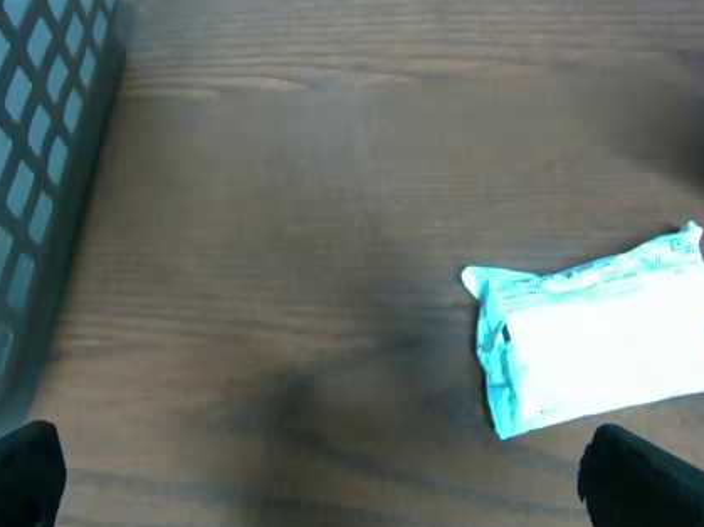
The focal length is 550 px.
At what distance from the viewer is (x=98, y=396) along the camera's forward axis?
0.870 feet

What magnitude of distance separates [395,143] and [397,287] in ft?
0.324

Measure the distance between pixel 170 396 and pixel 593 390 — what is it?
0.196 m

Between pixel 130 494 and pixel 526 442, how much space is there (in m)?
0.181

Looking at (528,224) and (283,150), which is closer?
(528,224)

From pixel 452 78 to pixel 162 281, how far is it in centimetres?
22.5

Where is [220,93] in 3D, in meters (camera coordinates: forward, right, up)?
(0.366, -0.090, 0.116)

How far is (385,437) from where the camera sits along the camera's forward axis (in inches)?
9.90

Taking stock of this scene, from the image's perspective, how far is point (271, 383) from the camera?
26.6 cm

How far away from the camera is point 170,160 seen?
0.338 m

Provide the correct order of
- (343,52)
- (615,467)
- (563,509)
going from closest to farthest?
(615,467) < (563,509) < (343,52)

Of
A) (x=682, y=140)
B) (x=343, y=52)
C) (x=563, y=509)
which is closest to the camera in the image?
(x=563, y=509)

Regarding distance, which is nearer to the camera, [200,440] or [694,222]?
[200,440]

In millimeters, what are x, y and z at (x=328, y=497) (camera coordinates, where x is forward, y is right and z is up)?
(240, -11, -103)

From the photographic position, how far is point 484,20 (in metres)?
0.389

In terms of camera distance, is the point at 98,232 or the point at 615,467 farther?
the point at 98,232

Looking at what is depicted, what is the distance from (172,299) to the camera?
0.290 metres

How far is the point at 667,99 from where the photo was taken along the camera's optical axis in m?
0.342

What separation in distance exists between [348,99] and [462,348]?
0.591 ft

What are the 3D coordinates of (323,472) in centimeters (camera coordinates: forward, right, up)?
(24.5, -1.3, -9.4)

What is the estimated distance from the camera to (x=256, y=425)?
0.256 meters

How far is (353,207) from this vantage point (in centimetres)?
31.4

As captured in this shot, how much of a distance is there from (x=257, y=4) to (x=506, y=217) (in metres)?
0.257
